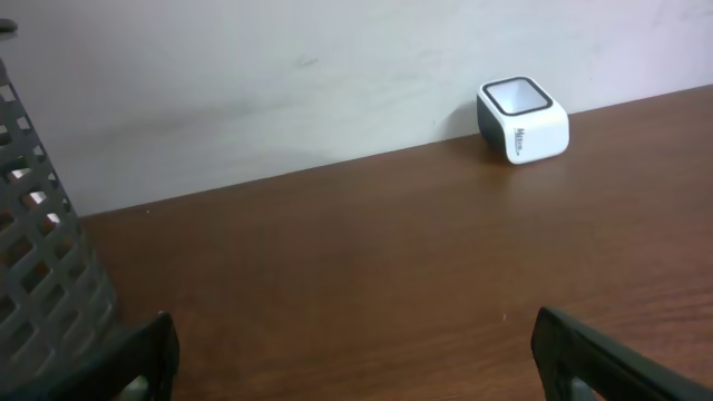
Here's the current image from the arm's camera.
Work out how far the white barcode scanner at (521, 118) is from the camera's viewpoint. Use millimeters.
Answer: approximately 483 millimeters
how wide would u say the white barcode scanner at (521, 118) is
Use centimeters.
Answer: approximately 11.8 centimeters
